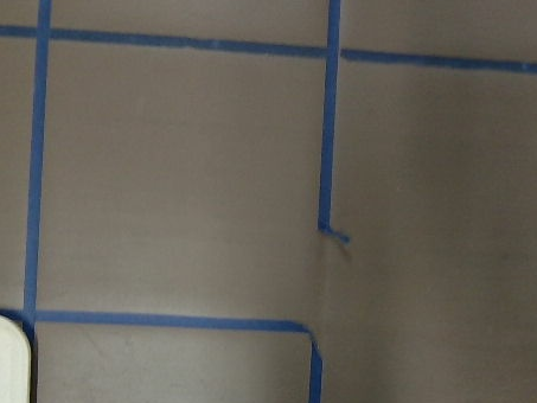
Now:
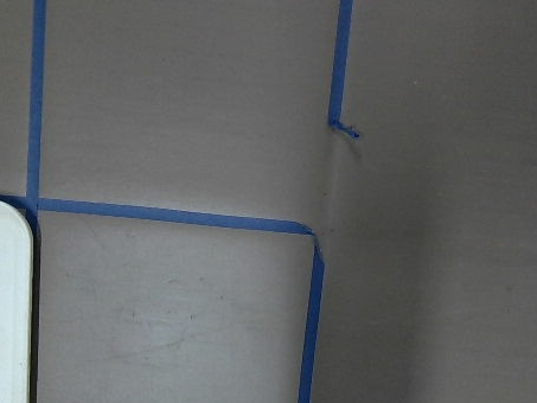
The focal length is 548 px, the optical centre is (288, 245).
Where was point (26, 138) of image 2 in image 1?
[24, 251]
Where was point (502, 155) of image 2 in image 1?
[483, 249]
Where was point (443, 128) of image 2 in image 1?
[428, 226]
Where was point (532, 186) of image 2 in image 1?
[514, 276]
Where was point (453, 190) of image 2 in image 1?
[440, 283]
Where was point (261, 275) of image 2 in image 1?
[260, 374]
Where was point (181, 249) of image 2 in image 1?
[181, 353]
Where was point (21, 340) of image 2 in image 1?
out of view
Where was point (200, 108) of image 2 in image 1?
[196, 216]
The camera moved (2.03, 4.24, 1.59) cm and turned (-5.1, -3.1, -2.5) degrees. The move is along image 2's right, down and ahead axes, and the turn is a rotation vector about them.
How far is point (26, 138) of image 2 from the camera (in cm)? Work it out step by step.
Same point in image 1: (24, 251)
Lens distortion: small
Corrected for the turn = (24, 251) rotated by (5.1, 3.1, 2.5) degrees = (60, 192)
Parallax in y = 192 - 138 = 54 px
Pixels from centre = 192 - 245 = -53 px
Depth = (focal length * move down - pixels from centre * move ahead) / parallax = (548 * 4.24 - (-53) * 1.59) / 54 = (2323.52 - (-84.27)) / 54 = 2407.79 / 54 = 44.6 cm
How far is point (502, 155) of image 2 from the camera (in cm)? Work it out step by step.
Same point in image 1: (483, 249)
Lens distortion: small
Corrected for the turn = (483, 249) rotated by (5.1, 3.1, 2.5) degrees = (518, 209)
Parallax in y = 209 - 155 = 54 px
Pixels from centre = 209 - 245 = -36 px
Depth = (focal length * move down - pixels from centre * move ahead) / parallax = (548 * 4.24 - (-36) * 1.59) / 54 = (2323.52 - (-57.24)) / 54 = 2380.76 / 54 = 44.1 cm
